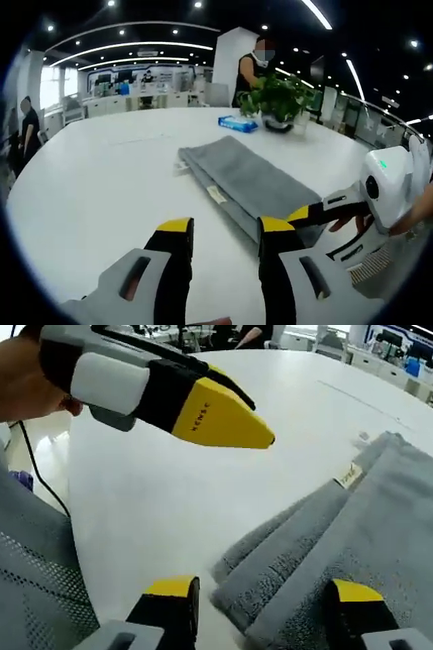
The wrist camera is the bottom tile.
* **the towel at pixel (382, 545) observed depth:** 12.0 centimeters
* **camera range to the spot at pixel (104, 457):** 22.9 centimeters
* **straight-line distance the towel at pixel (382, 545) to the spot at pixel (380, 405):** 46.1 centimeters
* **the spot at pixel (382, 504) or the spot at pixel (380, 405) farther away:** the spot at pixel (380, 405)
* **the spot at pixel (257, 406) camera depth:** 30.9 centimeters
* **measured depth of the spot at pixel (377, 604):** 6.1 centimeters
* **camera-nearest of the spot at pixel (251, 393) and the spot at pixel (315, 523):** the spot at pixel (315, 523)
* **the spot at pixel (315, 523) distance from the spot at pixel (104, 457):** 23.2 centimeters
